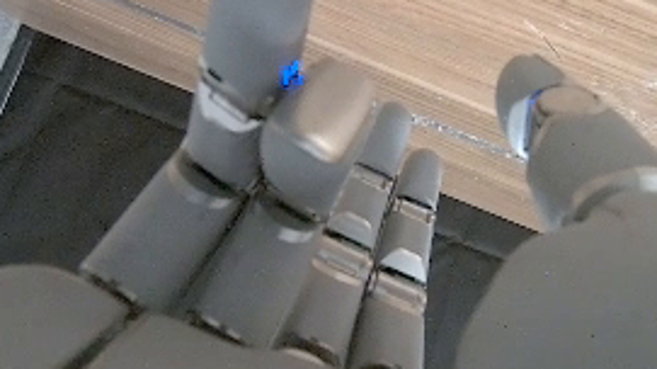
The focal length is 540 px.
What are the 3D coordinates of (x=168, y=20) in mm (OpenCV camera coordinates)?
(-144, -135, 507)

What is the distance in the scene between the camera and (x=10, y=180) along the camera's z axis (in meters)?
0.759

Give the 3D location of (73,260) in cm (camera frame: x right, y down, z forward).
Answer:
(-33.5, 9.6, 72.7)

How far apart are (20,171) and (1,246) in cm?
9.7

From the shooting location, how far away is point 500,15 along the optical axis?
287 millimetres

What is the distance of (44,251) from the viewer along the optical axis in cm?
73.4

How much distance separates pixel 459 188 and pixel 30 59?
2.012 feet

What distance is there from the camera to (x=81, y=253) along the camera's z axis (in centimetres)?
72.8

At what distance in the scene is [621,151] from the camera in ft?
0.279

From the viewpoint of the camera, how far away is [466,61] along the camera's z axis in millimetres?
352

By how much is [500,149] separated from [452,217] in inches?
10.27

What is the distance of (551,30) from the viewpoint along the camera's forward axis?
28.1cm

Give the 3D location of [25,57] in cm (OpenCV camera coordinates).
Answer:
(-42.2, -16.2, 78.9)

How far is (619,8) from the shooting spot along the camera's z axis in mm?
244

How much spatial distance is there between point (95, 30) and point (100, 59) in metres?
0.145

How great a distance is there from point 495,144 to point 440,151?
9.4 centimetres

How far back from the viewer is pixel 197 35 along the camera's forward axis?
1.681ft
